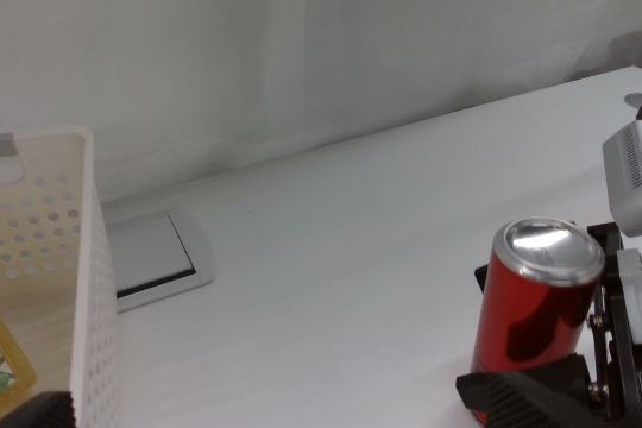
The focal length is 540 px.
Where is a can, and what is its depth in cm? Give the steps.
Pixel: (532, 302)
Endpoints: (530, 366), (551, 219)
Size in pixels = sqrt((551 - 530)^2 + (366 - 219)^2) = 148 px
True size: about 8.3 cm
Depth = focal length * true size / size in pixels = 540 * 8.3 / 148 = 30.3 cm
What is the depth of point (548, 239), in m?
0.283
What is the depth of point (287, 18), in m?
0.515
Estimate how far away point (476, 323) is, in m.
0.414
